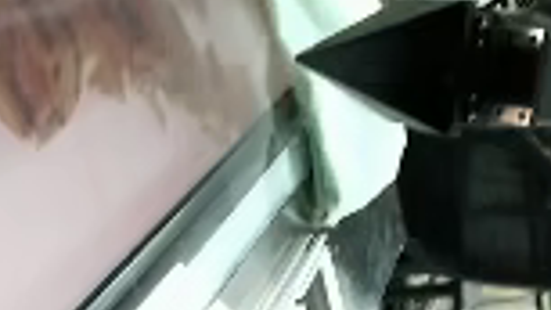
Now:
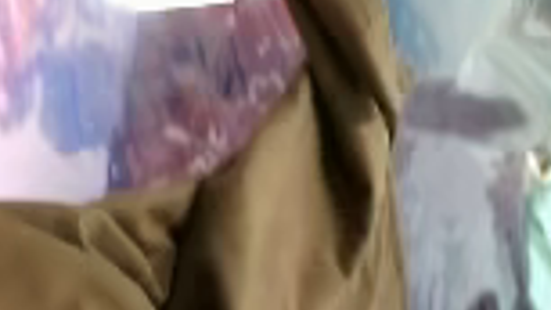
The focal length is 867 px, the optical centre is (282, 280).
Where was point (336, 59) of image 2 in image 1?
out of view
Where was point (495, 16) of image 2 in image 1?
out of view
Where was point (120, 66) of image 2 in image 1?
out of view
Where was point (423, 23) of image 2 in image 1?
out of view
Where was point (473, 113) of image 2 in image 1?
out of view
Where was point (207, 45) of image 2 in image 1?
out of view
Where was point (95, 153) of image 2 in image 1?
out of view
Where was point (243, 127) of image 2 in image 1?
out of view
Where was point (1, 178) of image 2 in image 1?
out of view
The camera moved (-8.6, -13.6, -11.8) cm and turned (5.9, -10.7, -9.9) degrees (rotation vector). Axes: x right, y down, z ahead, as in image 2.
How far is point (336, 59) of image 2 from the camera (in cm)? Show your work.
In image 1: out of view, so can't triangulate
Depth ≈ 54.0 cm
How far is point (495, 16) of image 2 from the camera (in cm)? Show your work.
In image 1: out of view, so can't triangulate
Depth ≈ 79.1 cm
